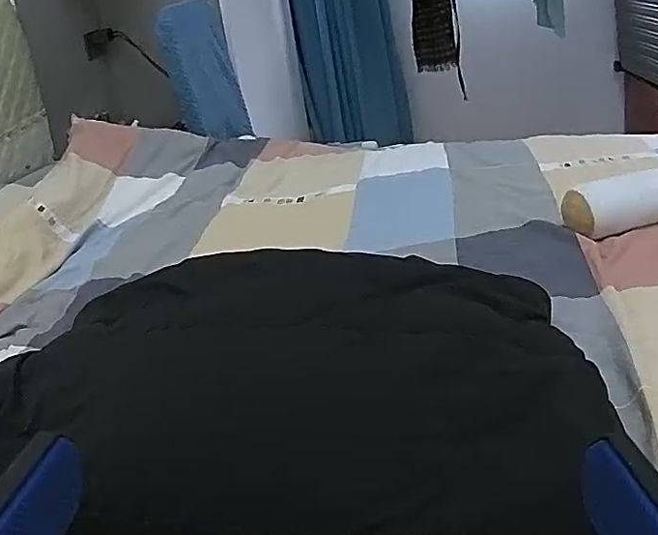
| point [455, 277] vs point [535, 534] farther | point [455, 277] |
| point [390, 218] or point [102, 130] farther away | point [102, 130] |
| point [252, 183] depth (from camera) | 114.2 cm |
| point [214, 480] camera range | 34.7 cm |
| distance from camera to point [560, 14] | 179.5 cm |
| direct distance point [252, 183]–point [560, 14] | 134.0 cm |
